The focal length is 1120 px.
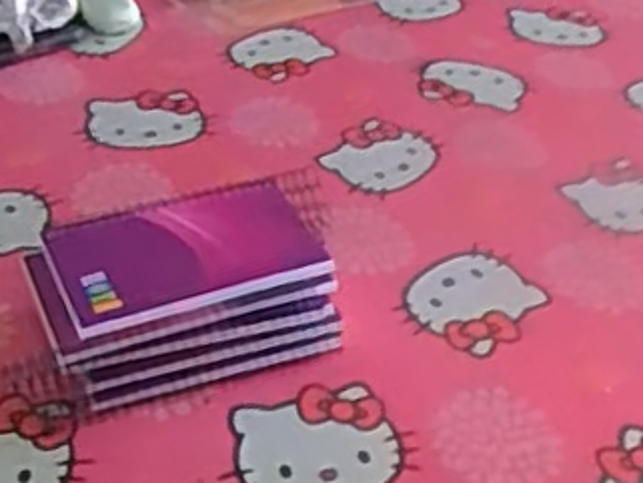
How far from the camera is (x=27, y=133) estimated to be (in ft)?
2.53

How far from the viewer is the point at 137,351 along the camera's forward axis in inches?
21.89

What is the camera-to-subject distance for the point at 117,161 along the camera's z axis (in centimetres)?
75.2

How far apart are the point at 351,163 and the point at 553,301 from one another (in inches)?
7.08

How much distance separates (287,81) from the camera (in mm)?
846

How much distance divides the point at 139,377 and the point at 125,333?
0.093 feet

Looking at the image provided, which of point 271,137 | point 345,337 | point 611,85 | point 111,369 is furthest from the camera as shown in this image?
point 611,85

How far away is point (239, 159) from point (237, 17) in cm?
20.6

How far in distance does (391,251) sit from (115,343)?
0.20m

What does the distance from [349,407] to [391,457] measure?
0.04m

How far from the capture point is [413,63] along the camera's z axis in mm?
885

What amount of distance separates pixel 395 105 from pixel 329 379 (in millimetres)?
286

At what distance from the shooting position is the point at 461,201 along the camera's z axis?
72.7cm

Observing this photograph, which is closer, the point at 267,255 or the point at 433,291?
the point at 267,255

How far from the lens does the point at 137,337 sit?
55.1 cm

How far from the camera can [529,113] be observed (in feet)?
2.74

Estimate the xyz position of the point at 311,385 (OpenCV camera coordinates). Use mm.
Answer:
(-4, 74, 588)

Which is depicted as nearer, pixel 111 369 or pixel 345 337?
pixel 111 369

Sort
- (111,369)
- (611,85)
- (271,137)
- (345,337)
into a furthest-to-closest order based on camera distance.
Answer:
(611,85) → (271,137) → (345,337) → (111,369)

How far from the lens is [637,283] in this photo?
2.172 feet

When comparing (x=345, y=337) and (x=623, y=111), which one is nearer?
(x=345, y=337)

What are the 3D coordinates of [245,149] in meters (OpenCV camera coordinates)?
(-0.051, -0.063, 0.763)

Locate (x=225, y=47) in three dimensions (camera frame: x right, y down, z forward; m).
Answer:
(-0.074, -0.152, 0.875)
